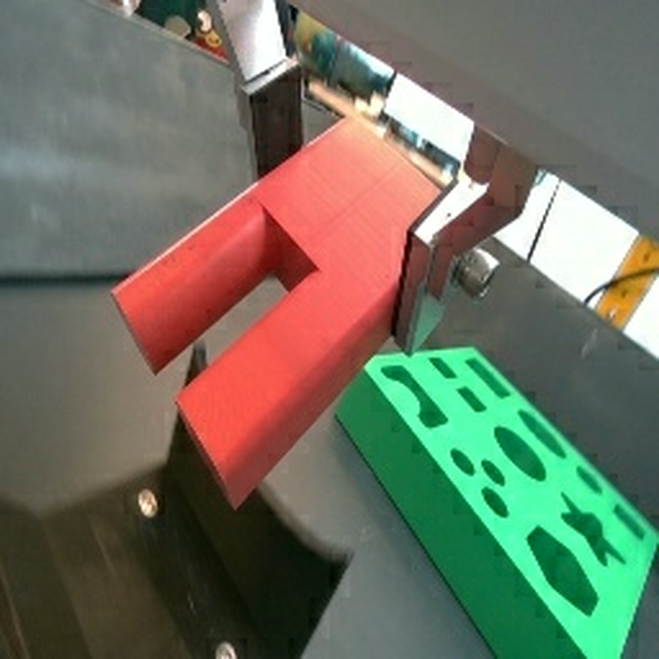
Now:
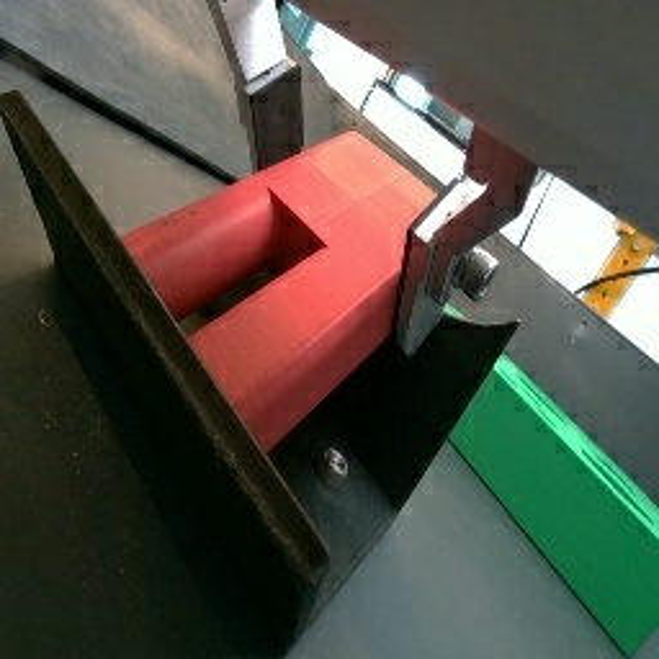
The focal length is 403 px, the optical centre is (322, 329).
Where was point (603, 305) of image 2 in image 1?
[623, 305]
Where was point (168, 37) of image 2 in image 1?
[149, 177]
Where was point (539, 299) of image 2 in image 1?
[546, 313]
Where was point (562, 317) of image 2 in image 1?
[571, 331]
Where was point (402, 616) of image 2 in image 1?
out of view
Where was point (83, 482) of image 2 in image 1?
out of view
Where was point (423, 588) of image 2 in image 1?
out of view
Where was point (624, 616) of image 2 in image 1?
out of view
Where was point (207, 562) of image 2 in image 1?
out of view
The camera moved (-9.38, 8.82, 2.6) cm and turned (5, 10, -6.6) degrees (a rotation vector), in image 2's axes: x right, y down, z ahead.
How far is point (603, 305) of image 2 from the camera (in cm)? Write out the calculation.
Same point in image 1: (623, 305)
Lens distortion: small
Without the rotation = (623, 305) rotated by (-5, -10, 6.6) degrees = (525, 368)
Disparity in x = 525 − 603 = -78 px
Pixels from centre = 525 − 322 = 203 px
Depth = (focal length × move right − pixels from centre × move ahead) ÷ disparity = (403 × (-9.38) − 203 × 2.6) ÷ (-78) = (-3780.14 − 527.8) ÷ (-78) = -4307.94 ÷ (-78) = 55.2 cm
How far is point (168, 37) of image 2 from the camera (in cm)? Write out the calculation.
Same point in image 1: (149, 177)
Lens distortion: small, but non-square pixels can throw off triangulation
Depth by eye ≈ 34.8 cm
